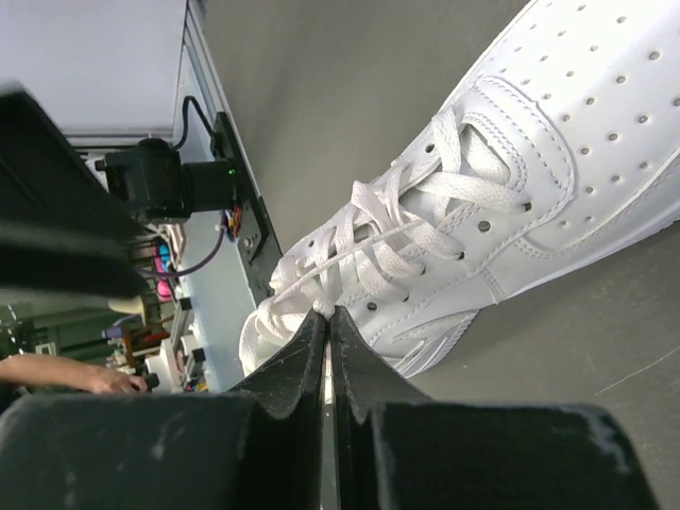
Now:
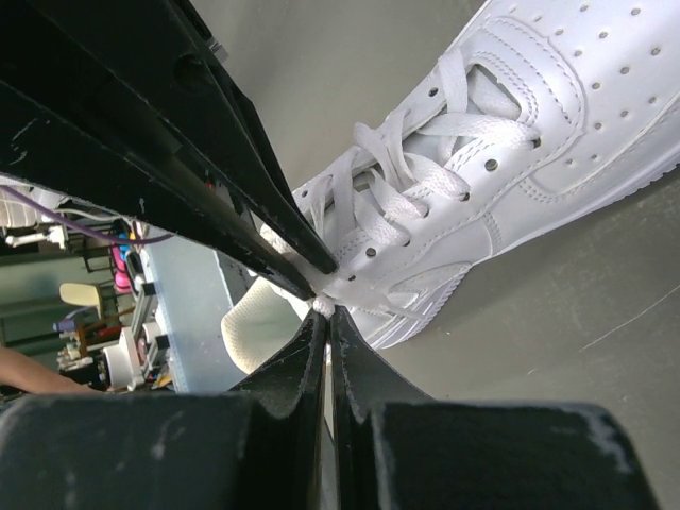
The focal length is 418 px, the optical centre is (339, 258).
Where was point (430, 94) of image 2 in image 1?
[427, 149]
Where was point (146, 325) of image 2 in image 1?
[183, 338]
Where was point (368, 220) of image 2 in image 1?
[366, 277]
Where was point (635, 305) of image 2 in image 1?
[651, 352]
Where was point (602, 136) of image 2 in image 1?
[595, 199]
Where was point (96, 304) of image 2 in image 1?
[140, 312]
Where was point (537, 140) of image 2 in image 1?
[527, 204]
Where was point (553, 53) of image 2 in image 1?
[541, 117]
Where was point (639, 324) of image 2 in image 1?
[655, 372]
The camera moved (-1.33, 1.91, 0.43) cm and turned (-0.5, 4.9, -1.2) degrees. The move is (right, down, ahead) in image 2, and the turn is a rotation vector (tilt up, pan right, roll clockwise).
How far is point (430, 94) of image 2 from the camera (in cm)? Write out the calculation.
In image 1: (427, 149)
Lens distortion: small
Without the rotation = (427, 149) rotated by (0.5, -4.9, 1.2) degrees = (393, 148)
Shift in y = 148 − 94 = 54 px
Pixels from centre = 148 − 258 = -110 px
Depth = (focal length × move down − pixels from centre × move ahead) ÷ shift = (418 × 1.91 − (-110) × 0.43) ÷ 54 = (798.38 − (-47.3)) ÷ 54 = 845.68 ÷ 54 = 15.7 cm
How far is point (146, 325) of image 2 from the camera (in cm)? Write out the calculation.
In image 1: (183, 338)
Lens distortion: small
Without the rotation = (183, 338) rotated by (0.5, -4.9, 1.2) degrees = (139, 333)
Shift in y = 333 − 325 = 8 px, too small to triangulate
Estimated depth ≈ 95.1 cm
